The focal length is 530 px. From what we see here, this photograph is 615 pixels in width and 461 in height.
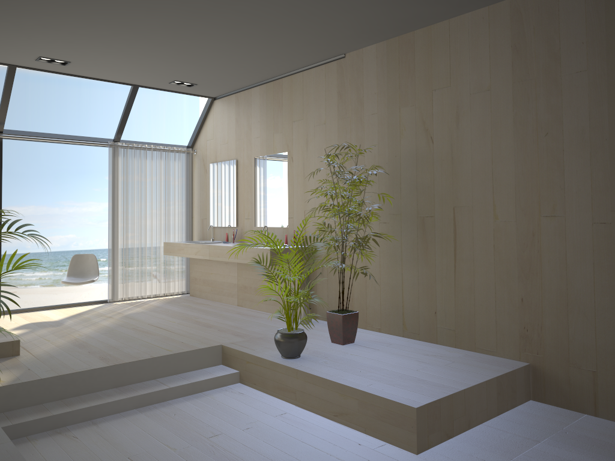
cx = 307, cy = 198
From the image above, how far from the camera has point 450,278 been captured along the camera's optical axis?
4.44 m

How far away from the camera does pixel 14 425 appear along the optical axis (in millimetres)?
3283

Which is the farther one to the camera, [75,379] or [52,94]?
[52,94]

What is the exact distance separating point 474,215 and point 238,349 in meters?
2.23

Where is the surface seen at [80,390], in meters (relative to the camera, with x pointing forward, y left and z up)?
(3.80, 1.63, -1.37)

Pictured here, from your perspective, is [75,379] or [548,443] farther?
[75,379]

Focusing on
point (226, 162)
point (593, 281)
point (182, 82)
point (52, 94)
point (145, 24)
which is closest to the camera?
point (593, 281)

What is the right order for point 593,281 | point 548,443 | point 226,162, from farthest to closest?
point 226,162
point 593,281
point 548,443

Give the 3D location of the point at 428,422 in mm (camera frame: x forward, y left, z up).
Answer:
(3092, -704, -1302)

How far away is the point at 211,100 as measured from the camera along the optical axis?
288 inches

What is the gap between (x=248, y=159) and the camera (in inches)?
264

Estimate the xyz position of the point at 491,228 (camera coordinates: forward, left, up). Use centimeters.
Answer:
(417, -144, -23)

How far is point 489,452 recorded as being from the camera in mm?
3042

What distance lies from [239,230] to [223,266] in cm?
52

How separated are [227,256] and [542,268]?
341cm

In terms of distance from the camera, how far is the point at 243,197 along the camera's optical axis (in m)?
6.77

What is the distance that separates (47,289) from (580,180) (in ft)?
51.3

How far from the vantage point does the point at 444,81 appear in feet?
14.8

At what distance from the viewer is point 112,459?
2.99m

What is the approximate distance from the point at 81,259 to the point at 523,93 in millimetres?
5247

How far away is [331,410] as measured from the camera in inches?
140

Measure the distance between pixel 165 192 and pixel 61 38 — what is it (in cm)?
289

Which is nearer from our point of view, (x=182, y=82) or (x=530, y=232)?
(x=530, y=232)
